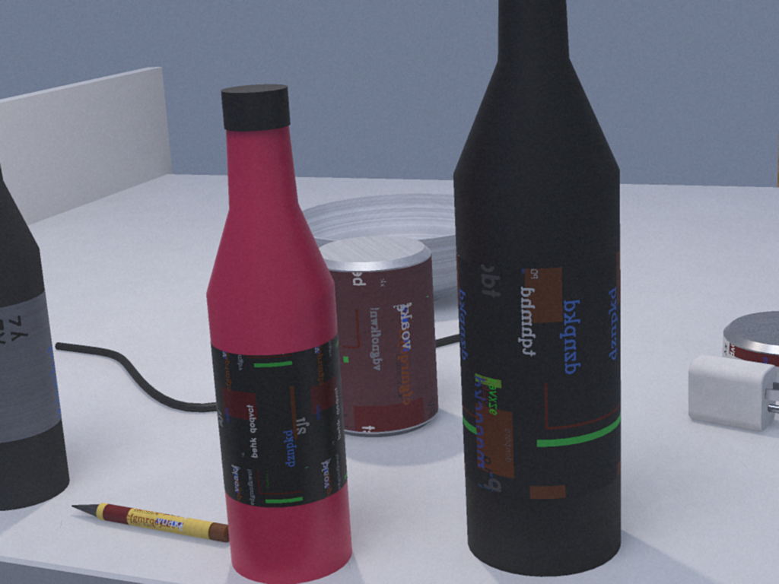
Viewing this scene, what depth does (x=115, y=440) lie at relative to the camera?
0.80 m

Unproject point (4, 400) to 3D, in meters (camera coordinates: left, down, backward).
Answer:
(0.207, 0.058, -0.689)

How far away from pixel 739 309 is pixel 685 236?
24.2 cm

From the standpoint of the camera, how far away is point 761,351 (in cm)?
79.9

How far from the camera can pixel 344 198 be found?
1.48m

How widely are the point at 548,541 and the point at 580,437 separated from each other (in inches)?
2.07

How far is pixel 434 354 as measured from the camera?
2.585 ft

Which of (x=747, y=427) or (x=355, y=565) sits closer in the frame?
(x=355, y=565)

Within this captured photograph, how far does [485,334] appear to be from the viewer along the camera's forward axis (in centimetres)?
58.1

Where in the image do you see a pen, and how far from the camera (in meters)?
(157,521), 0.666 meters

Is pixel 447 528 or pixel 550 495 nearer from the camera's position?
pixel 550 495

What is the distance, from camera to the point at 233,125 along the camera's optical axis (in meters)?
0.57

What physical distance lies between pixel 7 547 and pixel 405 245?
29.0cm

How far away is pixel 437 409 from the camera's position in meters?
0.80

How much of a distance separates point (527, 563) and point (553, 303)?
12.8cm

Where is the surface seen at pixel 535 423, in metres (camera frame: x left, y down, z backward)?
(-0.066, 0.060, -0.581)

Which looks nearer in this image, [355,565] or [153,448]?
[355,565]

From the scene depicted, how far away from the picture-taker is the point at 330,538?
2.005 ft

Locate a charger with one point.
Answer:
(732, 391)
